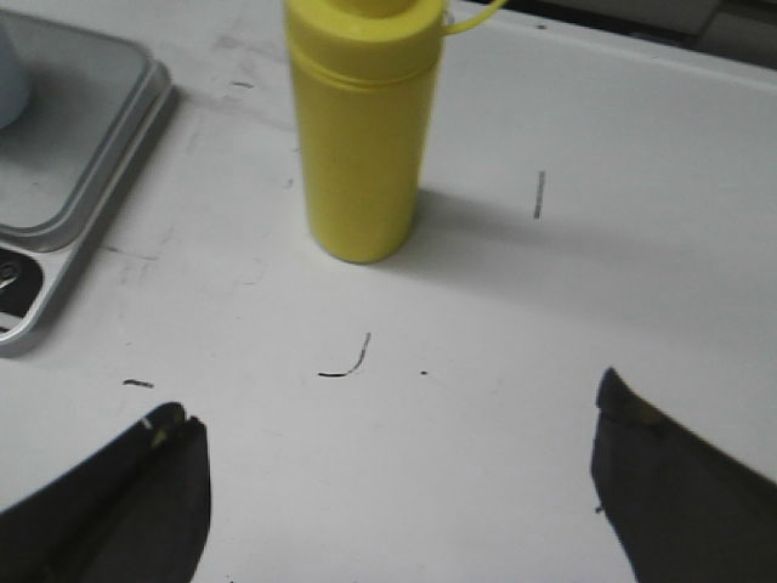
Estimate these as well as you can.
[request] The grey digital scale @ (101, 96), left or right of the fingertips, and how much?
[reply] 16.5 cm left
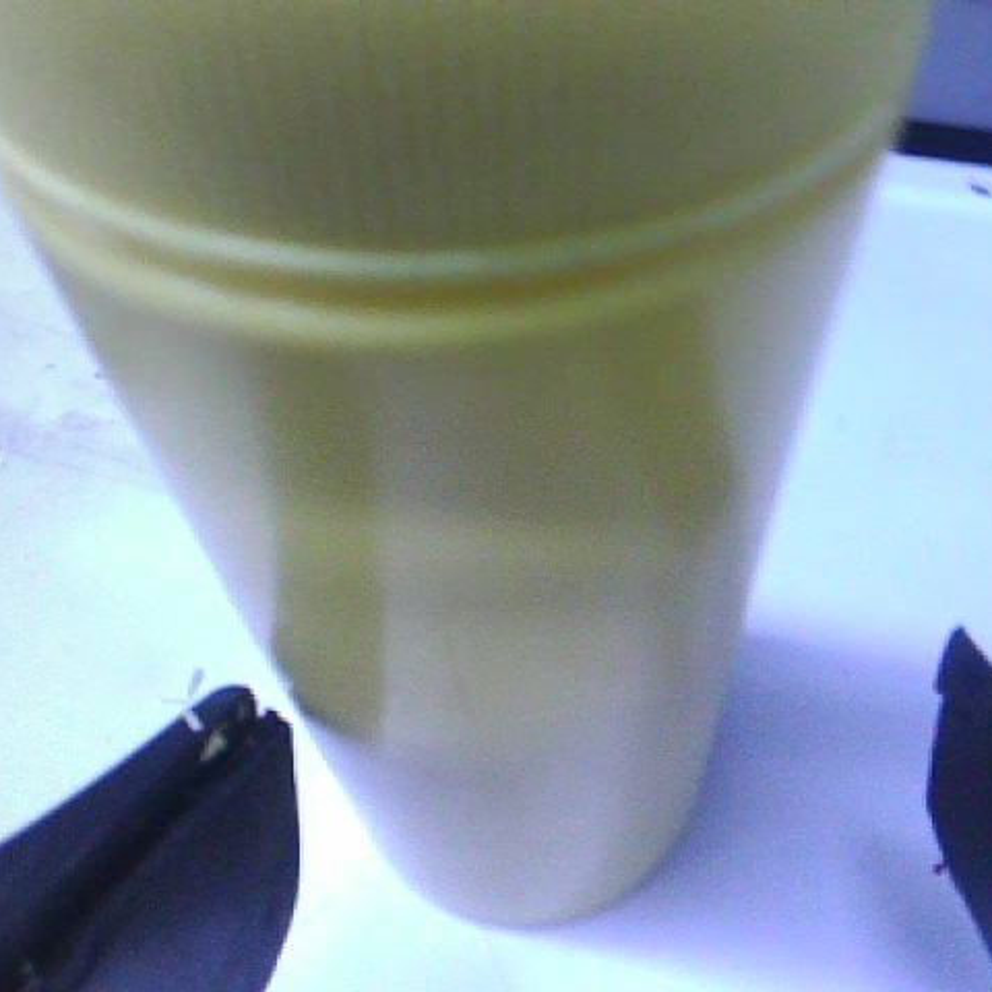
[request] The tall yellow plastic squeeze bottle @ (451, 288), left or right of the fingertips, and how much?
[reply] 1.1 cm left
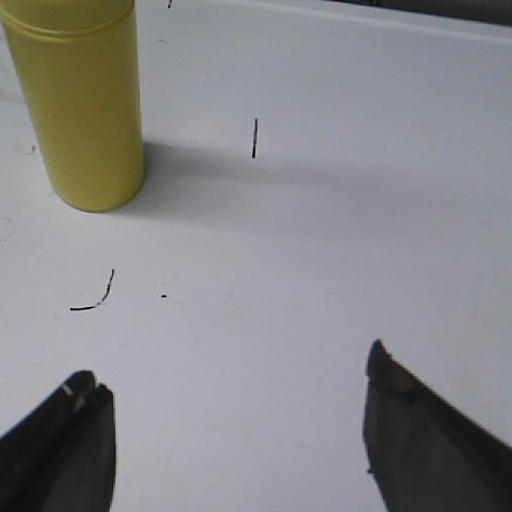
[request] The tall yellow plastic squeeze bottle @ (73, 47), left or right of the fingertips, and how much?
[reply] 7.3 cm left
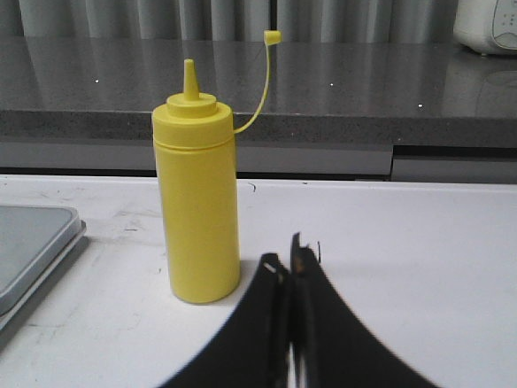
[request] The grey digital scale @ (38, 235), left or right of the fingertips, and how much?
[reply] 22.9 cm left
